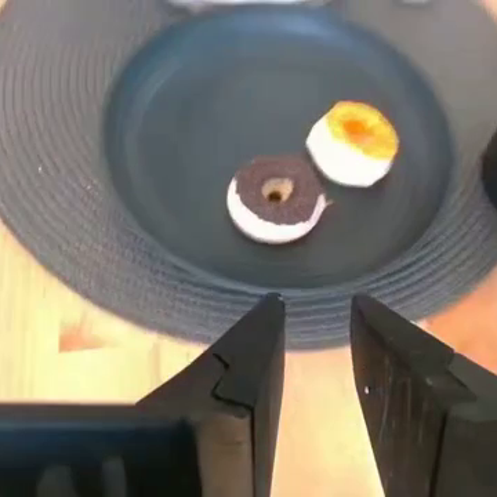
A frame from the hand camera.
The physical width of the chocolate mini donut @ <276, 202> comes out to 4.9 centimeters.
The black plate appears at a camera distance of 27.8 centimeters.
